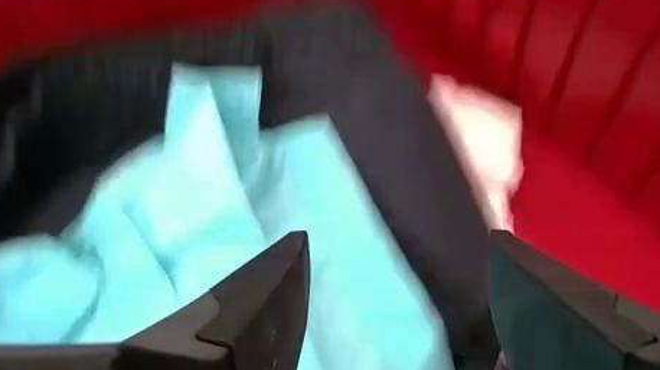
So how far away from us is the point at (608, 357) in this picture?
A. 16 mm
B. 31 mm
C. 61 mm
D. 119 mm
C
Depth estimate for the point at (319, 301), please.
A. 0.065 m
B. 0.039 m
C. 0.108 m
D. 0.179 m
D
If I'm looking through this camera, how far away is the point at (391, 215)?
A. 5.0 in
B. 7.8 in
B
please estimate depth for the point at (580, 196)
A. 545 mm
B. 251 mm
B
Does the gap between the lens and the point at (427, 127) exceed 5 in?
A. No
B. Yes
B
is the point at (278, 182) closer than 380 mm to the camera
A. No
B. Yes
B
